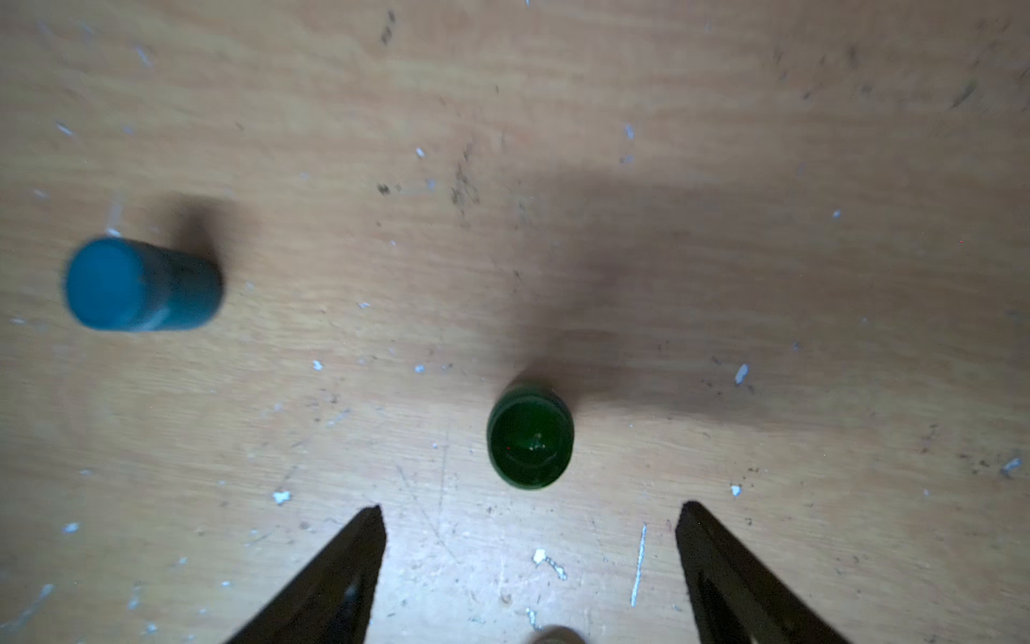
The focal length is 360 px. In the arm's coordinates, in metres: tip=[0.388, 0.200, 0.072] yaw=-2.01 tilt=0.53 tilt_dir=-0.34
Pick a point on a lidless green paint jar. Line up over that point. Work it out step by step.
Lidless green paint jar: at (531, 417)
Going straight down, the gripper lands at: (528, 483)
Gap right in the picture ≈ 0.001 m
Gap up in the picture ≈ 0.021 m
Picture right, in the arm's axes = (cos(yaw), sin(yaw)) = (cos(-2.01), sin(-2.01)) = (-0.425, -0.905)
Picture up, in the arm's axes = (-sin(yaw), cos(yaw)) = (0.905, -0.425)
Move = gap right · picture right + gap up · picture up = 0.001 · (-0.425, -0.905) + 0.021 · (0.905, -0.425) = (0.019, -0.010) m
Target = tip + move = (0.388, 0.200) + (0.019, -0.010) = (0.407, 0.190) m
Distance to move = √(0.019² + (-0.010)²) = 0.021 m
Lined up before the move (within 0.02 m)? 0.021 ≥ 0.02, so no
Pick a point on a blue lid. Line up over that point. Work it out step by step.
Blue lid: at (105, 285)
Going straight down, the gripper lands at: (528, 483)
Gap right in the picture ≈ -0.155 m
Gap up in the picture ≈ 0.064 m
Picture right, in the arm's axes = (cos(yaw), sin(yaw)) = (cos(-2.01), sin(-2.01)) = (-0.425, -0.905)
Picture up, in the arm's axes = (-sin(yaw), cos(yaw)) = (0.905, -0.425)
Move = gap right · picture right + gap up · picture up = -0.155 · (-0.425, -0.905) + 0.064 · (0.905, -0.425) = (0.124, 0.113) m
Target = tip + move = (0.388, 0.200) + (0.124, 0.113) = (0.512, 0.313) m
Distance to move = √(0.124² + 0.113²) = 0.168 m
Lined up before the move (within 0.02 m)? 0.168 ≥ 0.02, so no
